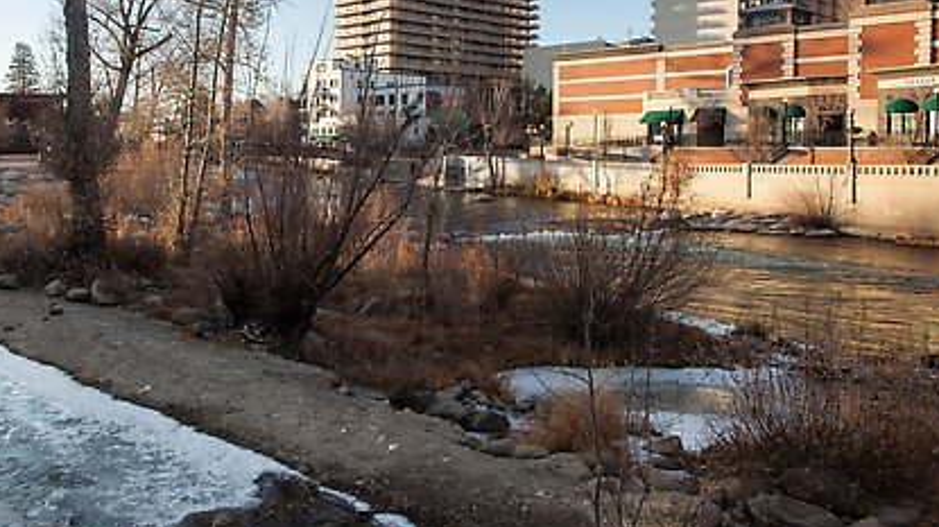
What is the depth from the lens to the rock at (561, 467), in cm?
512.9
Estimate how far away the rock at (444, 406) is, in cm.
670.3
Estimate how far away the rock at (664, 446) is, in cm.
583.2
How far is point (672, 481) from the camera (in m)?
4.881
